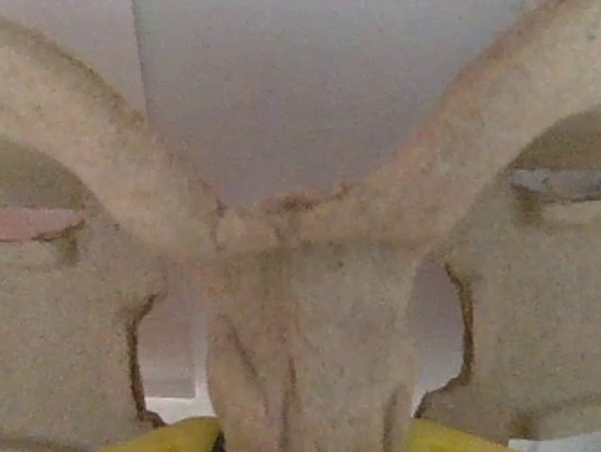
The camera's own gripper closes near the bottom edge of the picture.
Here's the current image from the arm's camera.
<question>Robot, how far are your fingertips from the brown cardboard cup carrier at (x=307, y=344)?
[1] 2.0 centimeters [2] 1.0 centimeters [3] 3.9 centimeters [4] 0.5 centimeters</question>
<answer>3</answer>
